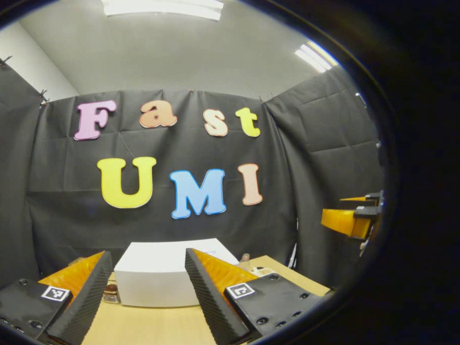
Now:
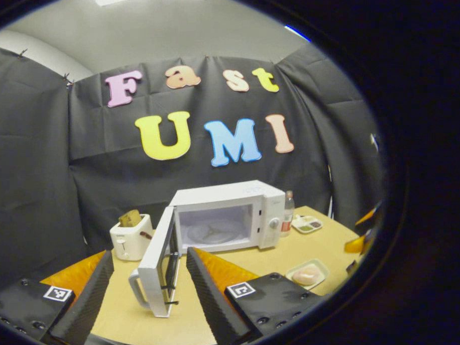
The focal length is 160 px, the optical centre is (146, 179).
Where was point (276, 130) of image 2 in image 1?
[247, 181]
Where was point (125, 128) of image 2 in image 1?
[86, 168]
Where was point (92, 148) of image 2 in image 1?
[50, 183]
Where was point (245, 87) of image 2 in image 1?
[224, 130]
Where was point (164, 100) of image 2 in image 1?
[133, 140]
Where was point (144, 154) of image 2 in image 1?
[102, 199]
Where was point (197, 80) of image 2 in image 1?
[173, 120]
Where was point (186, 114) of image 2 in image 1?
[153, 160]
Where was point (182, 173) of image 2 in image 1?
[140, 222]
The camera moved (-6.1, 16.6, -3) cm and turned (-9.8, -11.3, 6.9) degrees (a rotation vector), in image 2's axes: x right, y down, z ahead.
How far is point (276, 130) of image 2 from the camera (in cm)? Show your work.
Match in image 1: (247, 181)
Lens distortion: too large to triangulate
Depth: about 83.7 cm
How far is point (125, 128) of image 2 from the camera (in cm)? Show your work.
Match in image 1: (86, 168)
Lens distortion: too large to triangulate
Depth: about 103.1 cm
